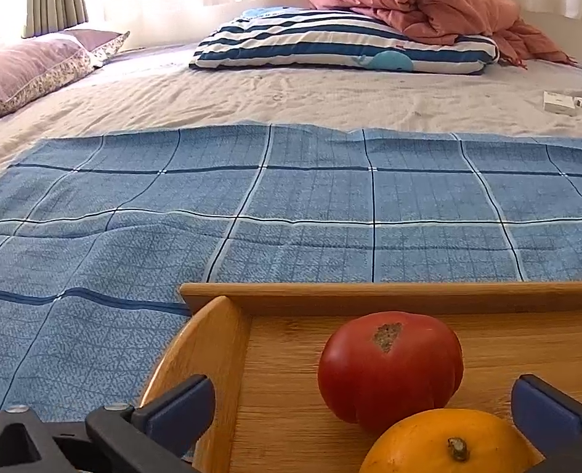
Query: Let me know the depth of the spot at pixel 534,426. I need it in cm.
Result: 10.4 centimeters
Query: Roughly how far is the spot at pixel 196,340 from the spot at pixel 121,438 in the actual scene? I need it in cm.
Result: 13.6 centimeters
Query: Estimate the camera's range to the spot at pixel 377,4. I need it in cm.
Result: 94.3 centimeters
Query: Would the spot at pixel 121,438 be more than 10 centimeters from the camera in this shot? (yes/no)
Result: no
